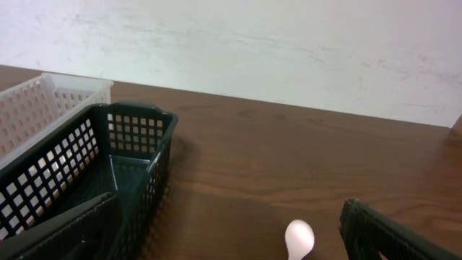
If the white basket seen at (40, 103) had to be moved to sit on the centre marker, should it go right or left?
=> right
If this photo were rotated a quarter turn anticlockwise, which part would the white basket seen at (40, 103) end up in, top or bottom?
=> bottom
